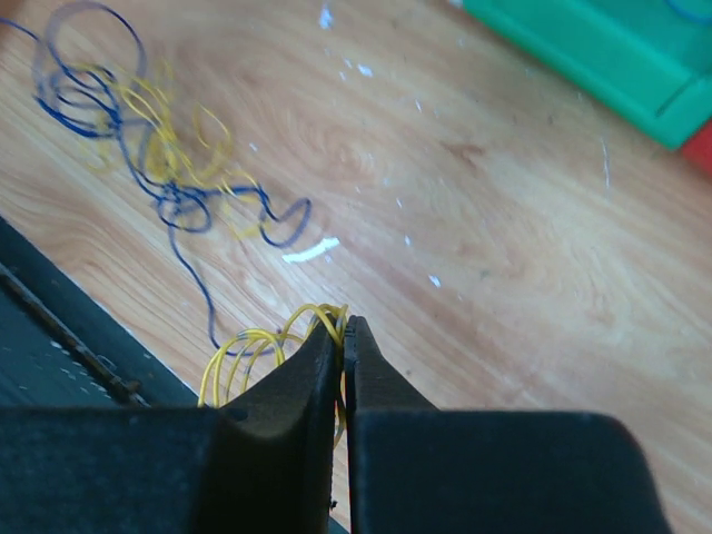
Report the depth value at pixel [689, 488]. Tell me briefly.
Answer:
The depth of pixel [689, 488] is 8.6 inches.
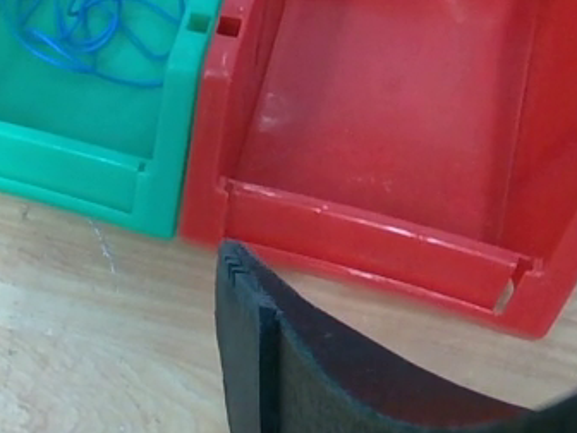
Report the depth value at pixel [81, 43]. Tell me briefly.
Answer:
The depth of pixel [81, 43] is 11.9 inches.
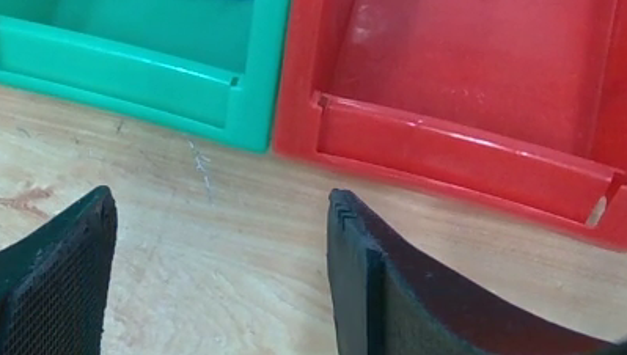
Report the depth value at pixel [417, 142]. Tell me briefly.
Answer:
The depth of pixel [417, 142] is 8.6 inches.
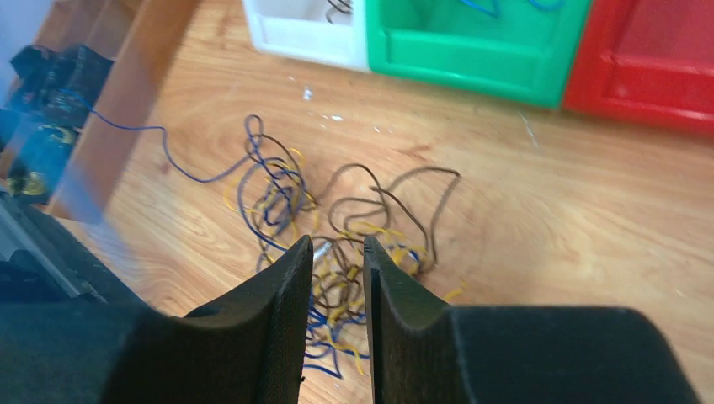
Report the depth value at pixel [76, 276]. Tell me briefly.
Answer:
The depth of pixel [76, 276] is 15.8 inches.
